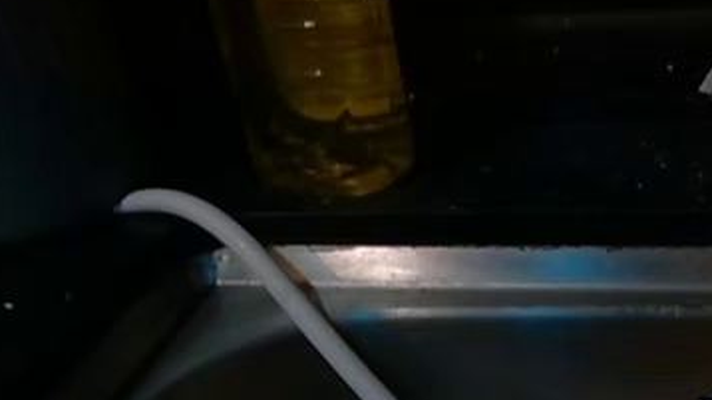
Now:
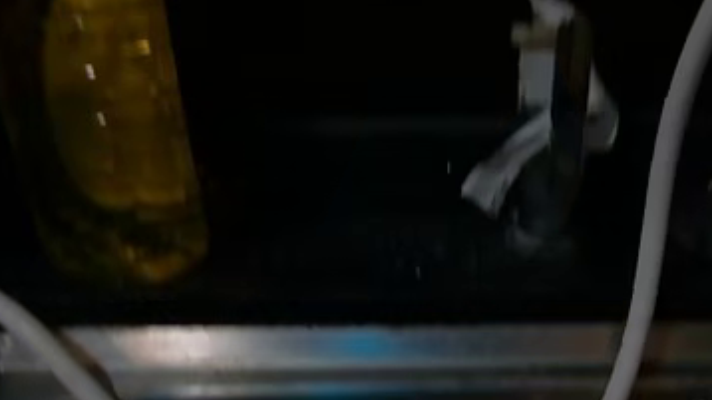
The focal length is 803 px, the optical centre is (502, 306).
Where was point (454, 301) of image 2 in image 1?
[680, 219]
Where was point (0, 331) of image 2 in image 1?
[218, 247]
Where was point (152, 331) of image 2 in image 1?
[359, 248]
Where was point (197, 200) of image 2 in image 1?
[404, 111]
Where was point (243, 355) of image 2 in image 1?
[451, 274]
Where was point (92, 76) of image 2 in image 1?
out of view
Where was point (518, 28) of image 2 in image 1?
out of view
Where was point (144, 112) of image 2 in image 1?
[351, 16]
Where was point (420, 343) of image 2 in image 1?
[641, 265]
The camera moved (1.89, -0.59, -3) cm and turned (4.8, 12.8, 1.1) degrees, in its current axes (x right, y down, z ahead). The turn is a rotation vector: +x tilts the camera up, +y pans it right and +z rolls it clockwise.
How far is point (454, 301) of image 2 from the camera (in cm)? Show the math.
Same point in image 1: (680, 219)
Lens distortion: small
With the camera's turn undone = (680, 219) rotated by (-4.8, -12.8, -1.1) degrees = (496, 287)
Parallax in x = 496 - 454 = 42 px
Pixels from centre = 496 - 502 = -6 px
Depth = (focal length · move right - pixels from centre · move ahead) / parallax = (803 · 1.89 - (-6) · (-3)) / 42 = (1517.67 - 18) / 42 = 1499.67 / 42 = 35.7 cm
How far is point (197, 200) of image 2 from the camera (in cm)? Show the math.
Same point in image 1: (404, 111)
Lens distortion: small
With the camera's turn undone = (404, 111) rotated by (-4.8, -12.8, -1.1) degrees = (214, 176)
Parallax in y = 176 - 200 = -24 px
Pixels from centre = 176 - 306 = -130 px
Depth = (focal length · move down - pixels from centre · move ahead) / parallax = (803 · (-0.59) - (-130) · (-3)) / (-24) = (-473.77 - 390) / (-24) = -863.77 / (-24) = 36.0 cm
